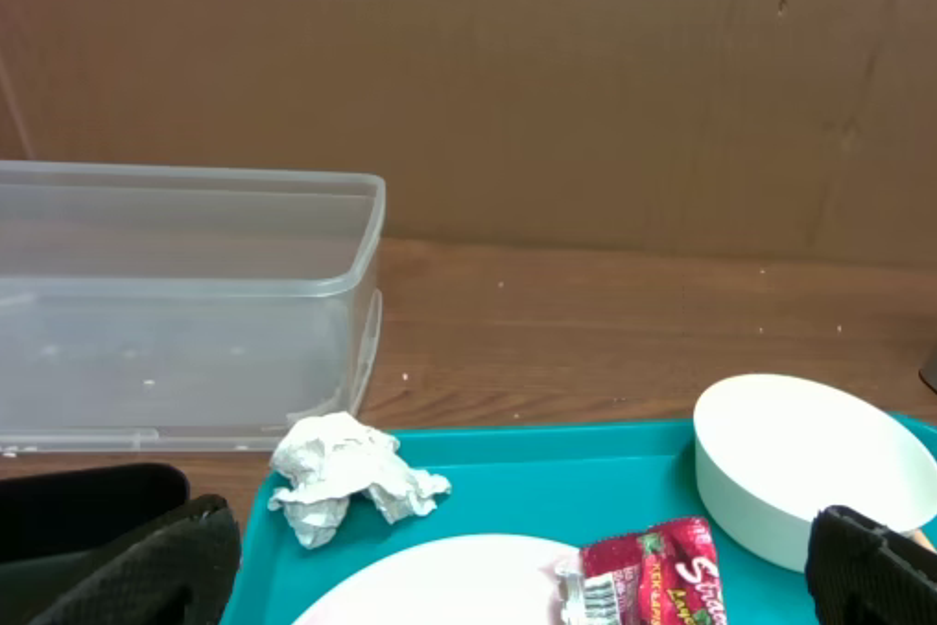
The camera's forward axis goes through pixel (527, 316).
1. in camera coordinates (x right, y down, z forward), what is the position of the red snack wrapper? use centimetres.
[4.5, 10.9, 22.8]
